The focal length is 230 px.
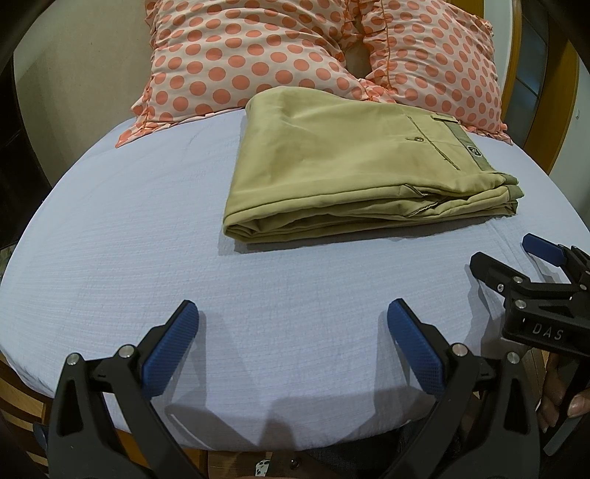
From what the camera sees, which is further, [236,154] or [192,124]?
[192,124]

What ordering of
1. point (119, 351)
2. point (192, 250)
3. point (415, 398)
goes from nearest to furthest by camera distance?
1. point (119, 351)
2. point (415, 398)
3. point (192, 250)

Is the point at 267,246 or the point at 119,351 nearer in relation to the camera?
the point at 119,351

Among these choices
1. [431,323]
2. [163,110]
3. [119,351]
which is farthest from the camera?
[163,110]

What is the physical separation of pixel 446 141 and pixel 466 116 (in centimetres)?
27.0

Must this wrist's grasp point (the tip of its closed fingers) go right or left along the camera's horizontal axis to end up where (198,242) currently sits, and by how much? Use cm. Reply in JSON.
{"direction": "left", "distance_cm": 6.3}

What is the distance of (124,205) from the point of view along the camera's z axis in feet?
0.57

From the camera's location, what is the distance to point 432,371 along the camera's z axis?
0.06 meters

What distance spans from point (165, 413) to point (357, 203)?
161mm

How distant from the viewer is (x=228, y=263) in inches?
5.22

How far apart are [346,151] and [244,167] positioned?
0.10m

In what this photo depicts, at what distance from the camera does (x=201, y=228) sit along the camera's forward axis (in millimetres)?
150

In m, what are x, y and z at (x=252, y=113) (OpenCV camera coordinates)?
(-0.039, -0.120, 0.188)

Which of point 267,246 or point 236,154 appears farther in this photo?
point 236,154

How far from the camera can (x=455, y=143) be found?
0.732 ft

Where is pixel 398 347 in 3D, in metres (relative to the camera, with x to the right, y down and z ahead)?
(0.055, 0.056, 0.099)

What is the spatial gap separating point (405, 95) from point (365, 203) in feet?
1.25

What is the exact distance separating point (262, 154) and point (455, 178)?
0.16 meters

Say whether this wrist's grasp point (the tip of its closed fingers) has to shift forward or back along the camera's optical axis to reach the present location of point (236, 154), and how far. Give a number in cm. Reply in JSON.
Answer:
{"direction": "forward", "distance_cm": 9.0}

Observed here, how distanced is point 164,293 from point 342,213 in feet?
0.39

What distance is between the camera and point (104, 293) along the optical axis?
4.43 inches

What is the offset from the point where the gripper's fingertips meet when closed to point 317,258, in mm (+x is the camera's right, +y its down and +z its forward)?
(15, -24, 4)

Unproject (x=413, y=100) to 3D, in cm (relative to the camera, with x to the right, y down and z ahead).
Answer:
(24.1, -28.0, 34.2)

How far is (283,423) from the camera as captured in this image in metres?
0.08

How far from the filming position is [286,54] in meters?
0.30

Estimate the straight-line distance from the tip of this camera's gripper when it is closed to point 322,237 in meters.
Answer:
0.04

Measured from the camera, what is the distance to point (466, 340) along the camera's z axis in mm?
94
